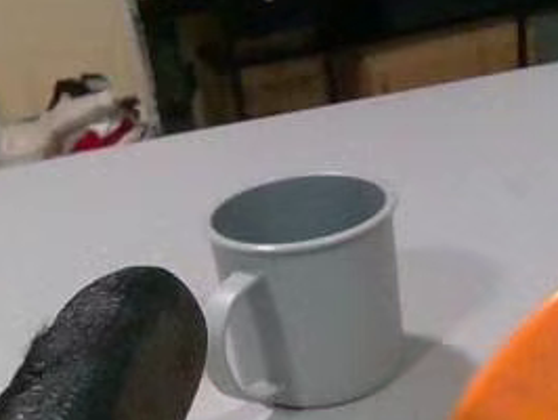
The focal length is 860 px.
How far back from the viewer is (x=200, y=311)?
0.10m

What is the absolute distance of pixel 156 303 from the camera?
3.61 inches

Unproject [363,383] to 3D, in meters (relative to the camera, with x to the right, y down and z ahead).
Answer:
(0.037, 0.076, 0.369)

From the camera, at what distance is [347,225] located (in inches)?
15.49

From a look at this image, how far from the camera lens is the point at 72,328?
0.09 m

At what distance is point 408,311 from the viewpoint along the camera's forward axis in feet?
1.42

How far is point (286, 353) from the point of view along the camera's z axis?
1.166ft

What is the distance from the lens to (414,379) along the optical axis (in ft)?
1.24

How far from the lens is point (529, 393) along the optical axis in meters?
0.16

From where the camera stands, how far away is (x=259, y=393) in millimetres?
358
